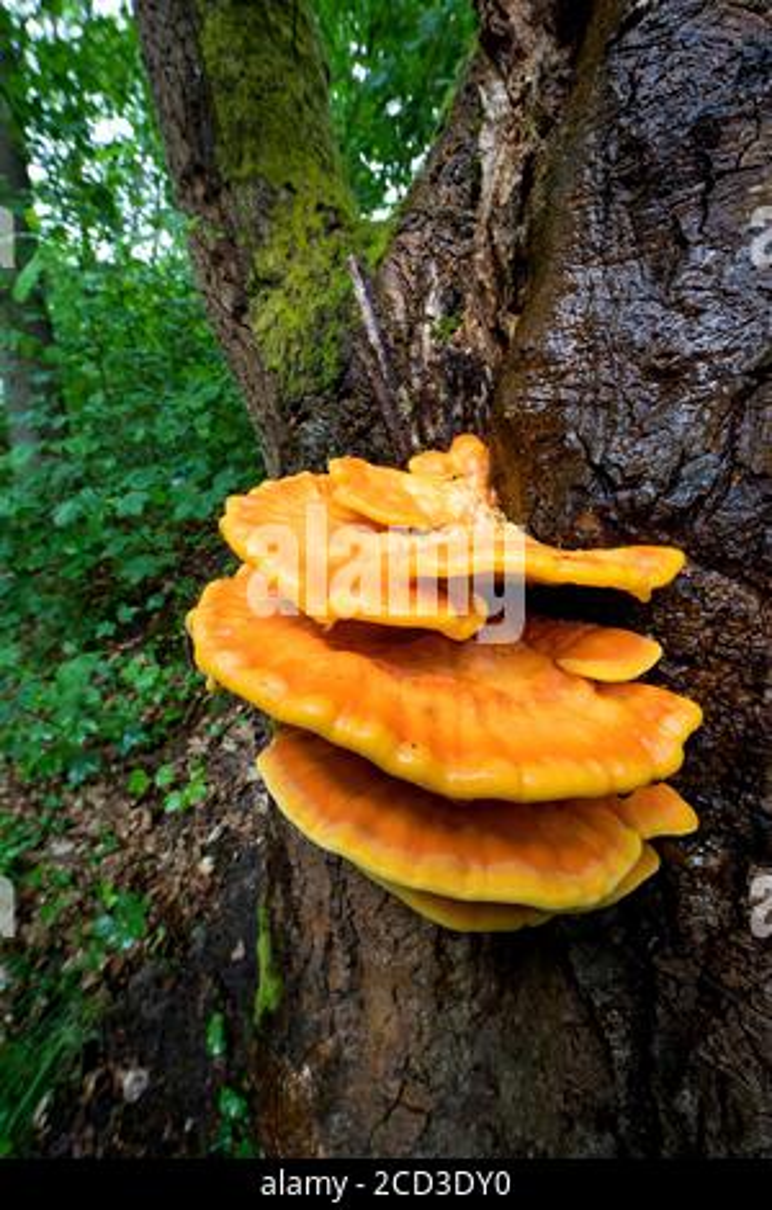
Prompt: Please estimate how far point (508, 256) lies from the fungus growth cluster at (446, 698). Report lengths in inches. Round it. Number only.
Response: 16

Prompt: How far from the camera would you say the fungus cap at (441, 704) is, in inches? Round it. Number only.
Response: 17

Prompt: Quick sanity check: the fungus growth cluster more than 10in out from the camera? True or false?
Response: True.

Prompt: Where along the depth axis is point (508, 256), counting from the camera, in inches? Round it. Number only.
Response: 26

Prompt: closer to camera: point (397, 796) or point (593, 204)?
Response: point (397, 796)

Prompt: Are the camera and point (562, 845) separated by more than 37in? True or false?
Response: False.

